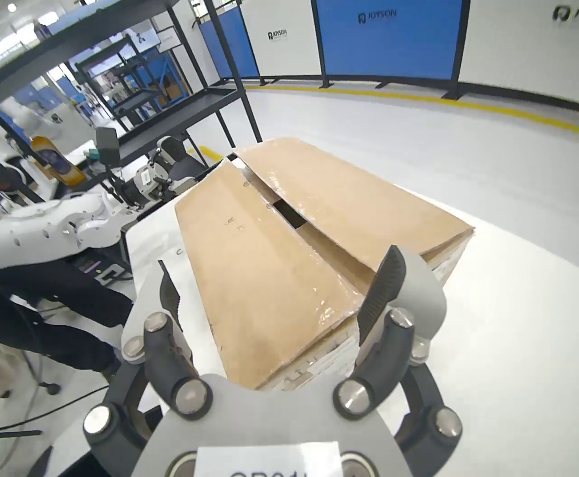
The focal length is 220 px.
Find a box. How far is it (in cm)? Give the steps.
Position in the image: (288, 232)
Edge pixels: (213, 333), (379, 178)
Size in pixels = √((379 - 213)² + (333 - 178)²) = 227 px
Real size ≈ 23.3 cm
Depth = focal length × real size / size in pixels = 220 × 23.3 / 227 = 22.6 cm
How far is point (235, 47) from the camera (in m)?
3.244
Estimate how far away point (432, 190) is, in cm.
118.5
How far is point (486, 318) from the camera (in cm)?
27.1
